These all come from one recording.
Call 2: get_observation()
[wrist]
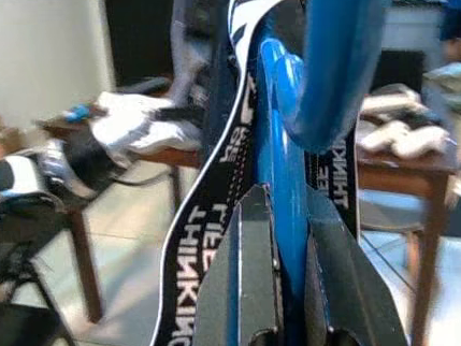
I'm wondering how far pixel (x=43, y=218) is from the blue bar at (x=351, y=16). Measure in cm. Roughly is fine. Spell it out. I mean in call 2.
Forty-five centimetres
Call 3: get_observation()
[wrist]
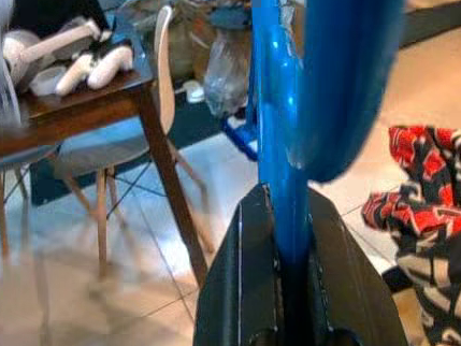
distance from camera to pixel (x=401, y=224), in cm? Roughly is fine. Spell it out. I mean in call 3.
Forty centimetres
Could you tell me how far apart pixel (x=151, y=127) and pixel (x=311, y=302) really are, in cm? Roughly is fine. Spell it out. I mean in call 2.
Thirty-seven centimetres
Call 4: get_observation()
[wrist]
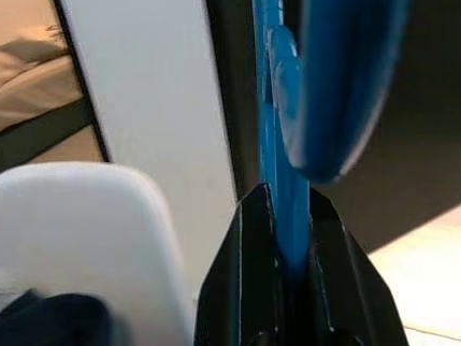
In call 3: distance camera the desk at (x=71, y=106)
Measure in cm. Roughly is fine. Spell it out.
Seventy-seven centimetres
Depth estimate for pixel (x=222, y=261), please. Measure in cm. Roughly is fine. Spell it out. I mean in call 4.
Eight centimetres
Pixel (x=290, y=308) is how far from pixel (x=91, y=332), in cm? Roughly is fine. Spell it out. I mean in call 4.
Thirty-five centimetres
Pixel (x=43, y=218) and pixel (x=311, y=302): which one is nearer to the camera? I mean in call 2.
Pixel (x=311, y=302)
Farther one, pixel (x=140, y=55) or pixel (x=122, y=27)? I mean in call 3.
Pixel (x=122, y=27)
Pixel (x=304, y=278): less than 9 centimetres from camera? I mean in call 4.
Yes
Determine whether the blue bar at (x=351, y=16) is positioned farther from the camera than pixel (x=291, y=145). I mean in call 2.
No
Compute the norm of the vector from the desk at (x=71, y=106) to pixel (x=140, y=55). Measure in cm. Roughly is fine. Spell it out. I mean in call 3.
Twenty-two centimetres
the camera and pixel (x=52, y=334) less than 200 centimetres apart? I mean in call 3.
Yes
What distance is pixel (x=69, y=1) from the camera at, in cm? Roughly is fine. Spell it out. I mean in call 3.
Ninety-seven centimetres
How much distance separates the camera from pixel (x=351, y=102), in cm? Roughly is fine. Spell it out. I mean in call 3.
Six centimetres
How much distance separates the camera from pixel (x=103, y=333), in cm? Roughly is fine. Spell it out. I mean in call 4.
Thirty-eight centimetres
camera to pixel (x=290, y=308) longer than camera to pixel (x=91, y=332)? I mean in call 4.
No
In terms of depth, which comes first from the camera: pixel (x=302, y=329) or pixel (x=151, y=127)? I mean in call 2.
Pixel (x=302, y=329)
